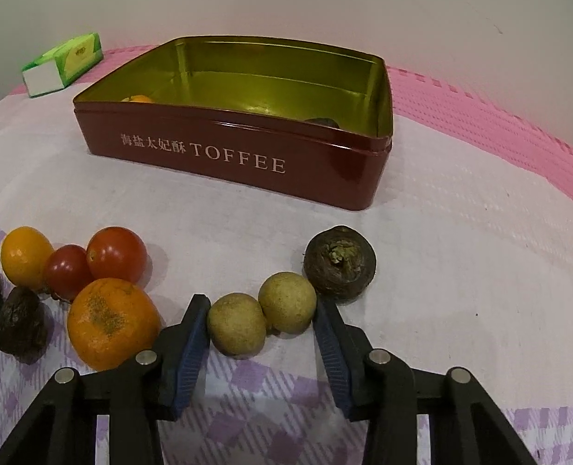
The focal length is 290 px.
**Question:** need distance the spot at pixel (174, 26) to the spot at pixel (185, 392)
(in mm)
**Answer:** Straight-line distance, the spot at pixel (174, 26) to the spot at pixel (185, 392): 516 mm.

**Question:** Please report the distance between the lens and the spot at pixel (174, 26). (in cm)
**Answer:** The camera is separated from the spot at pixel (174, 26) by 36.2 cm.

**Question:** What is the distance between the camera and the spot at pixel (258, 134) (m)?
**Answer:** The range from the camera to the spot at pixel (258, 134) is 0.143 m.

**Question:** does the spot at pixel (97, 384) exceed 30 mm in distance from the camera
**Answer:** Yes.

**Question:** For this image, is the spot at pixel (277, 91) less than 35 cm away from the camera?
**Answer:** Yes.

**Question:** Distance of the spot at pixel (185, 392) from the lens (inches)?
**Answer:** Measured from the camera, the spot at pixel (185, 392) is 2.9 in away.

